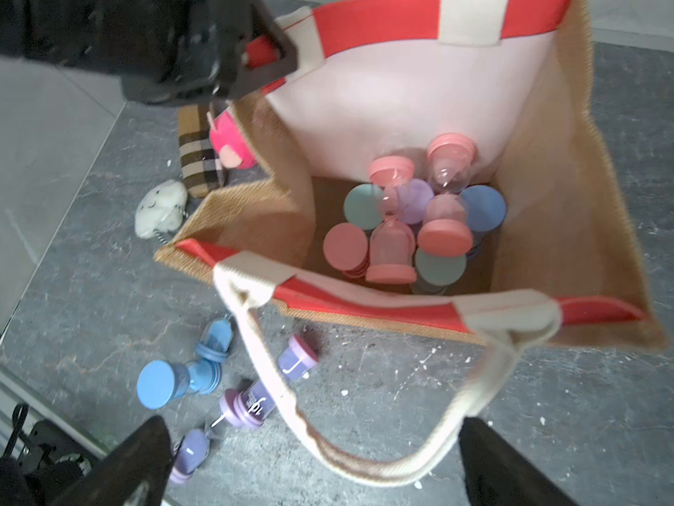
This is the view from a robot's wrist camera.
Question: Alignment to the bag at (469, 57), two components please: lateral and vertical.
1. right 4.0 inches and up 4.0 inches
2. right 4.0 inches and down 4.0 inches
3. left 4.0 inches and up 4.0 inches
4. left 4.0 inches and down 4.0 inches
Answer: 1. right 4.0 inches and up 4.0 inches

